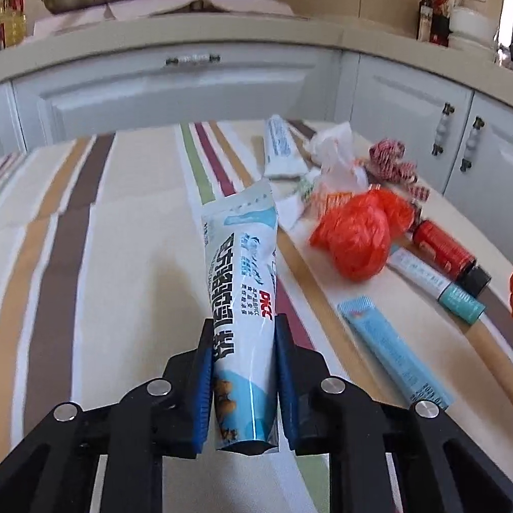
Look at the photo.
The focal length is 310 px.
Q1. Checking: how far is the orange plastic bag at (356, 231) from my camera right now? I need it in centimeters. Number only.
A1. 17.3

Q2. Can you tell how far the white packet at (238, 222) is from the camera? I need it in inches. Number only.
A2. 5.9

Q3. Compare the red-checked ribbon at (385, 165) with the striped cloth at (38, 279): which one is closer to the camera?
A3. striped cloth

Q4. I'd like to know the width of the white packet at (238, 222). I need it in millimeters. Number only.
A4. 22

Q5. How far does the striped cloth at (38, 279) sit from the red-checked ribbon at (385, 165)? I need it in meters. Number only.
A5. 0.344

